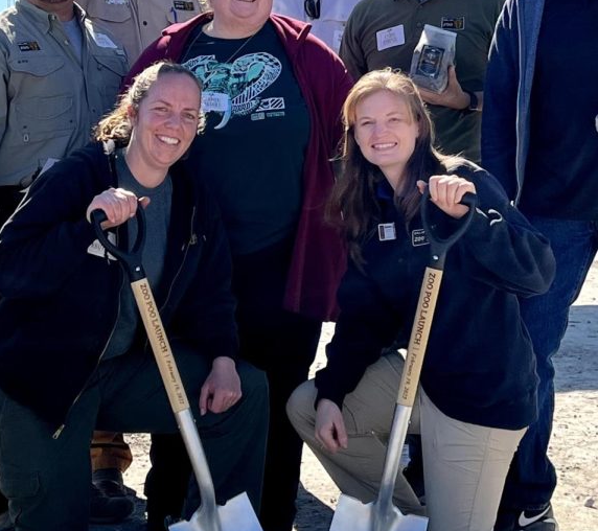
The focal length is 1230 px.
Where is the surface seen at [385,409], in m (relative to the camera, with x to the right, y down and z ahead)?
(0.30, 0.49, 4.22)

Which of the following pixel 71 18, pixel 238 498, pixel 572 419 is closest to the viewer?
pixel 238 498

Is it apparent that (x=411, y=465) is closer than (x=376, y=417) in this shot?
No

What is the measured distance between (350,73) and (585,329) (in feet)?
13.0

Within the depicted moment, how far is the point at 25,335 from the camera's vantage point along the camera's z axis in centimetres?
398

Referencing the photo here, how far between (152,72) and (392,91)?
2.68 feet

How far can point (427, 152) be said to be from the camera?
4.06 metres

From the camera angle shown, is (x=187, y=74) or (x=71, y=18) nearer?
(x=187, y=74)

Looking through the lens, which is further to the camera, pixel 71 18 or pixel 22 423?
pixel 71 18

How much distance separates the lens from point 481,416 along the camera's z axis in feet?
12.9

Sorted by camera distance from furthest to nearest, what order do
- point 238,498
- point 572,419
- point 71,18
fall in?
1. point 572,419
2. point 71,18
3. point 238,498

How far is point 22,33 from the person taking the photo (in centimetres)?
464

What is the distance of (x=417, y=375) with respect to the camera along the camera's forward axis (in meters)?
3.84

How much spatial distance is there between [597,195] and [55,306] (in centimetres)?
190

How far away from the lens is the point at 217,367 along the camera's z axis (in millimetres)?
4220

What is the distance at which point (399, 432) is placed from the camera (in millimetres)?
3846

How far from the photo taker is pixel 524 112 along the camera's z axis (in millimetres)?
4345

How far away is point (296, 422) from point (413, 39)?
1707 millimetres

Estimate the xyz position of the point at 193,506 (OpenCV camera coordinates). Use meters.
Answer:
(-0.36, 0.84, 4.32)

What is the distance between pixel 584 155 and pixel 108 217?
1700 mm

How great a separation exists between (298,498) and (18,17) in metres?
2.25

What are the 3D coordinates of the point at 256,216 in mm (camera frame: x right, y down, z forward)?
(-154, -177, 4475)

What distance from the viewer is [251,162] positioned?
443 cm
